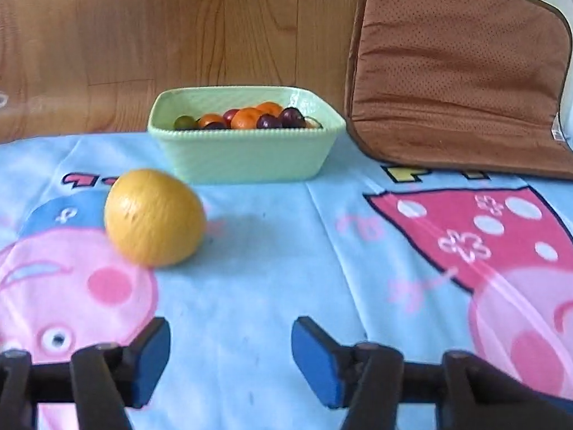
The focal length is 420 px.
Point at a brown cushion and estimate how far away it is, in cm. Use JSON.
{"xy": [457, 66], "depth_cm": 46.7}
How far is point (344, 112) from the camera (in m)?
0.50
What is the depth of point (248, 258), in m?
0.28
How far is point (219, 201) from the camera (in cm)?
33.3
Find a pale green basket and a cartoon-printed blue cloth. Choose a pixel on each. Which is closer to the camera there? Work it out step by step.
Pale green basket: pixel (275, 154), depth ≈ 33.8 cm
Cartoon-printed blue cloth: pixel (548, 278), depth ≈ 24.9 cm
Compare the depths: 24.9 < 33.8
Closer: cartoon-printed blue cloth
